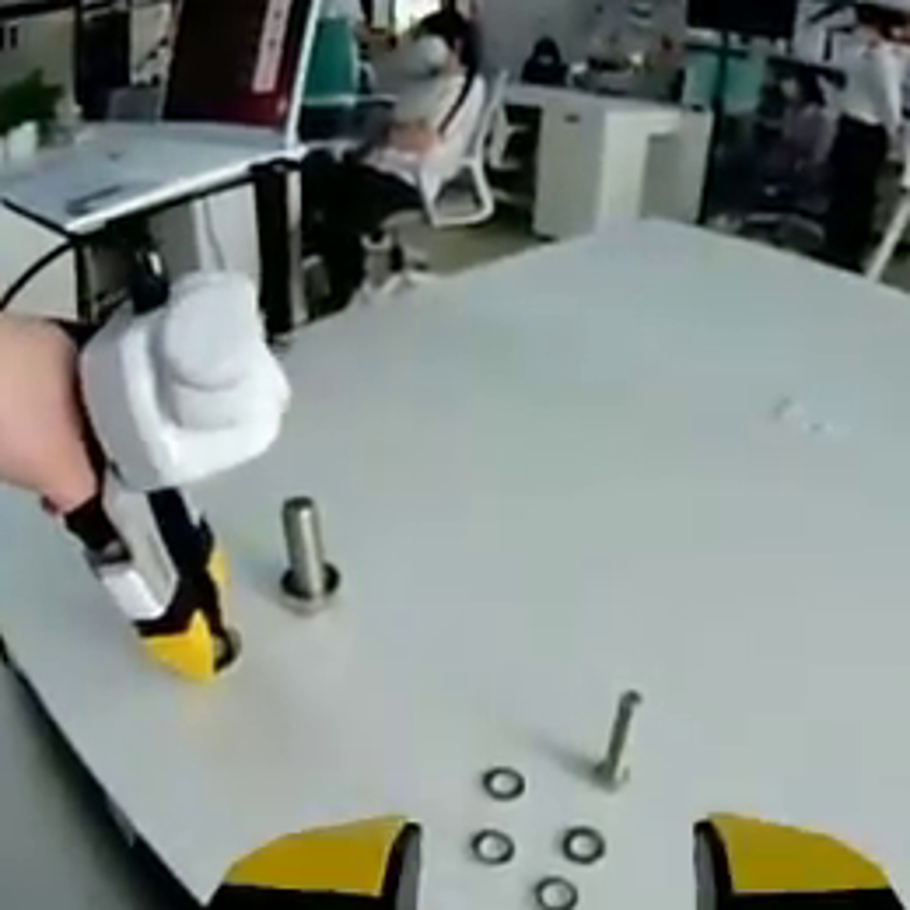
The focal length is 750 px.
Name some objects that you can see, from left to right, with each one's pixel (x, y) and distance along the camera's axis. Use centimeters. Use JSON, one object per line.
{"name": "metal peg", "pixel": [309, 582], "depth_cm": 38.4}
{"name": "white cabinet", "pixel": [600, 159], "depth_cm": 384.6}

